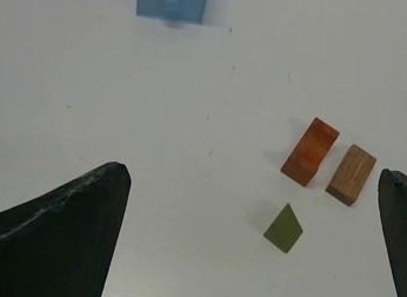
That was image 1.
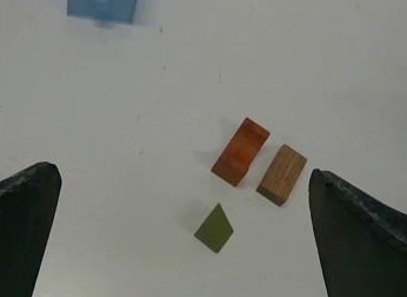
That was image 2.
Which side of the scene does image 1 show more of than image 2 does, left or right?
left
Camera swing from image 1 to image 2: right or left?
right
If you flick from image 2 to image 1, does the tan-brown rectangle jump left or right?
right
